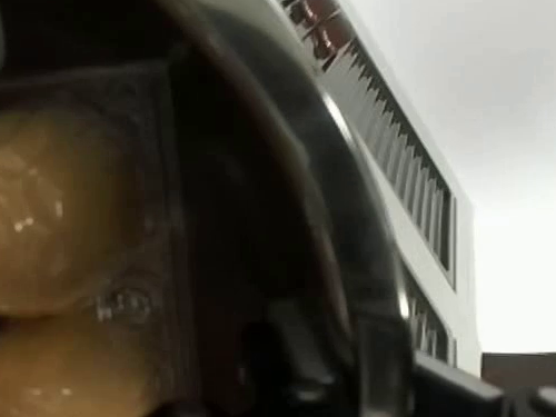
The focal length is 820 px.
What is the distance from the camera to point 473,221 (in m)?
0.768

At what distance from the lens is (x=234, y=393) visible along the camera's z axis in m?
0.184

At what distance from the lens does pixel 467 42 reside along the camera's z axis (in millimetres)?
755

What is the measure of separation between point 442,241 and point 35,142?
50.8 cm

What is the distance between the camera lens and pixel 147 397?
0.577ft

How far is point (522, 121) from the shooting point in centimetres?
76.3

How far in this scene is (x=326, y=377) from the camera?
133 millimetres

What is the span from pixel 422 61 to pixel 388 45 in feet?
0.109

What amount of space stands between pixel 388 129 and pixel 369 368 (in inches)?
22.21

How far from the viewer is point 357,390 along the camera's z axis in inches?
5.43

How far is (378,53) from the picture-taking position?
2.504ft

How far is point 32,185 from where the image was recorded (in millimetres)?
165

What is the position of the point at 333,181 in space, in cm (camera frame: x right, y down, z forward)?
(0.9, -0.5, 14.6)

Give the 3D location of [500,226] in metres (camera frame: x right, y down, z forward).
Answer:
(0.204, 0.018, 0.794)

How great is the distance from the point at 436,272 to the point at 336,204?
40.4cm

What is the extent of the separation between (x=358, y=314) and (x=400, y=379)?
1.4cm

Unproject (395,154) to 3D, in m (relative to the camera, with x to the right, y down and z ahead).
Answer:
(0.091, -0.042, 0.677)
